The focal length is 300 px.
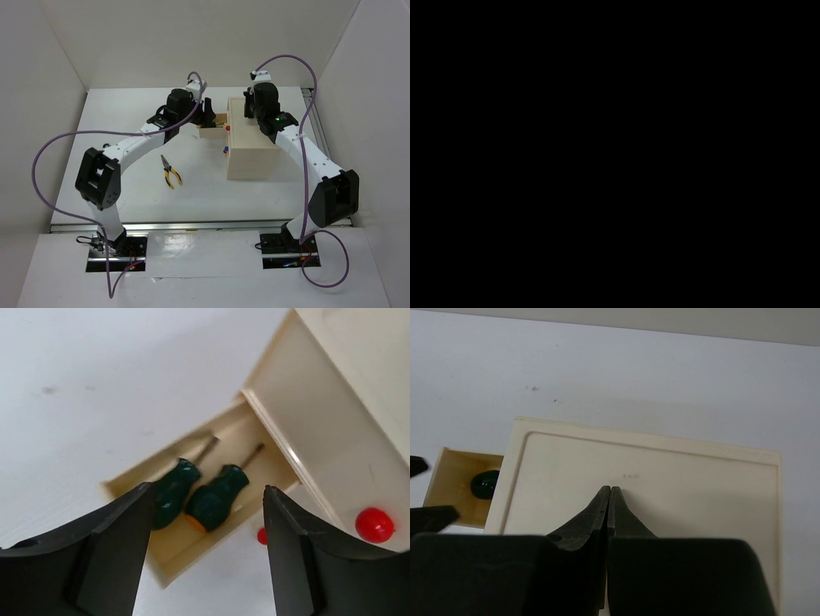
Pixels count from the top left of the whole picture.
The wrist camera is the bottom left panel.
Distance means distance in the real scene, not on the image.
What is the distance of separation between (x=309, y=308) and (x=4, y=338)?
14.21 inches

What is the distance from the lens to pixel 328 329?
138 mm

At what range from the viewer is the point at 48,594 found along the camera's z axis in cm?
6.2

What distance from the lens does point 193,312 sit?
1.369ft

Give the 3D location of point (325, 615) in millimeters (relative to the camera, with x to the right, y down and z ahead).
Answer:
(27, 34, 65)

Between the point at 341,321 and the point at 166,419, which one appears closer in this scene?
the point at 341,321

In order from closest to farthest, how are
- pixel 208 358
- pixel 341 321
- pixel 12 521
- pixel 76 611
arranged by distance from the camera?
pixel 76 611
pixel 341 321
pixel 12 521
pixel 208 358

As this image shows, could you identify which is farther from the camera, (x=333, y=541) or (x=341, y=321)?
(x=341, y=321)

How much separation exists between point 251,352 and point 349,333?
29.1 centimetres

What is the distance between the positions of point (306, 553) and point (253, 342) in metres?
0.404

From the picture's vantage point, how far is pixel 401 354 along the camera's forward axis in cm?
14.7

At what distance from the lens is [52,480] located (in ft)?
1.057

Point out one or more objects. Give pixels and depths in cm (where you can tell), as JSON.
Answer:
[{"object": "red knob", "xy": [374, 524], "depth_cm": 15.7}, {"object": "drawer", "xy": [174, 559]}]

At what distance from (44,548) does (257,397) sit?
0.168 metres

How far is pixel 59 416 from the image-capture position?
34.2 centimetres

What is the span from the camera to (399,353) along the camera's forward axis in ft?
0.483

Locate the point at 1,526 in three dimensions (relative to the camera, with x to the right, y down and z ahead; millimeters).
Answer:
(-199, 64, 302)

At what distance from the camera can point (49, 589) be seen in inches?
2.42
